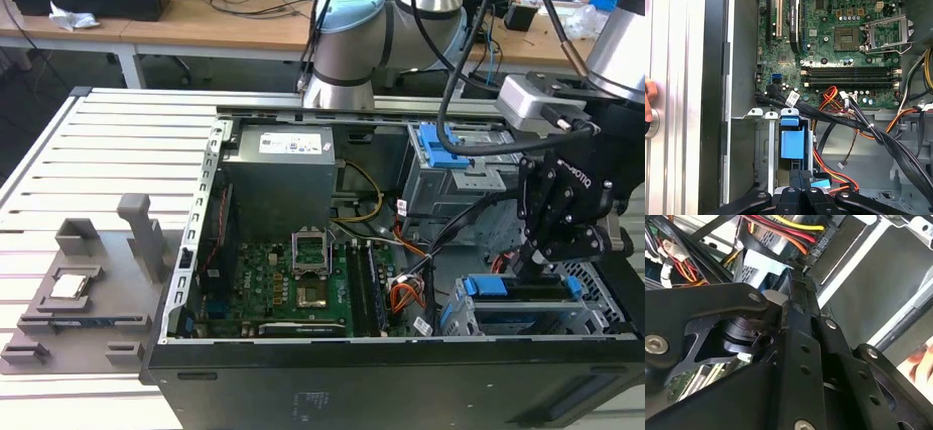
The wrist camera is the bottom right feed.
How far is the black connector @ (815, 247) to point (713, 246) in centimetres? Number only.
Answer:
18.0
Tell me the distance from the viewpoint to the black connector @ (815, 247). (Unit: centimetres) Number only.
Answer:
15.4
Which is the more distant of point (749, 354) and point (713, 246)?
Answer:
point (713, 246)
